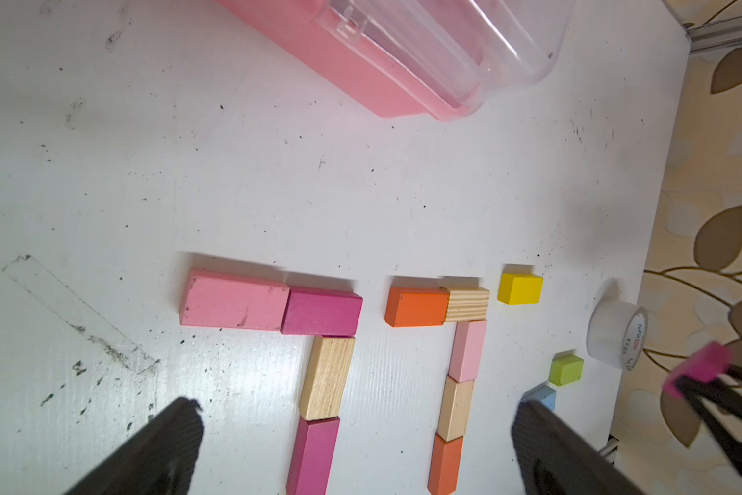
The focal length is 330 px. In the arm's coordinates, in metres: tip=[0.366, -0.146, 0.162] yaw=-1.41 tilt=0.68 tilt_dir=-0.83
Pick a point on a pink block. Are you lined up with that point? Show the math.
Pink block: pixel (228, 300)
Where the gripper would land if lowered straight down: (241, 295)
Offset right in the image ≈ -0.006 m
Offset up in the image ≈ -0.002 m
Image right, in the arm's axes = (cos(yaw), sin(yaw)) = (cos(-1.41), sin(-1.41)) = (0.160, -0.987)
Image up, in the arm's axes = (-sin(yaw), cos(yaw)) = (0.987, 0.160)
Move = offset right · image right + offset up · image up = -0.006 · (0.160, -0.987) + (-0.002) · (0.987, 0.160) = (-0.003, 0.006) m
New position = tip + move = (0.366, -0.146) + (-0.003, 0.006) = (0.363, -0.140) m
Distance to move = √((-0.003)² + 0.006²) = 0.007 m
Lined up (within 0.02 m)? 0.007 < 0.02, so yes
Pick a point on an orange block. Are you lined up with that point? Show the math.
Orange block: pixel (418, 307)
Where the gripper would land if lowered straight down: (241, 295)
Offset right in the image ≈ 0.146 m
Offset up in the image ≈ -0.034 m
Image right, in the arm's axes = (cos(yaw), sin(yaw)) = (cos(-1.41), sin(-1.41)) = (0.160, -0.987)
Image up, in the arm's axes = (-sin(yaw), cos(yaw)) = (0.987, 0.160)
Move = offset right · image right + offset up · image up = 0.146 · (0.160, -0.987) + (-0.034) · (0.987, 0.160) = (-0.010, -0.150) m
New position = tip + move = (0.366, -0.146) + (-0.010, -0.150) = (0.356, -0.296) m
Distance to move = √((-0.010)² + (-0.150)²) = 0.150 m
Lined up (within 0.02 m)? 0.150 ≥ 0.02, so no
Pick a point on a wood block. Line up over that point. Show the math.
Wood block: pixel (329, 360)
Where the gripper would land if lowered straight down: (241, 295)
Offset right in the image ≈ 0.063 m
Offset up in the image ≈ -0.058 m
Image right, in the arm's axes = (cos(yaw), sin(yaw)) = (cos(-1.41), sin(-1.41)) = (0.160, -0.987)
Image up, in the arm's axes = (-sin(yaw), cos(yaw)) = (0.987, 0.160)
Move = offset right · image right + offset up · image up = 0.063 · (0.160, -0.987) + (-0.058) · (0.987, 0.160) = (-0.047, -0.071) m
New position = tip + move = (0.366, -0.146) + (-0.047, -0.071) = (0.319, -0.217) m
Distance to move = √((-0.047)² + (-0.071)²) = 0.085 m
Already lined up (within 0.02 m)? 0.085 ≥ 0.02, so no
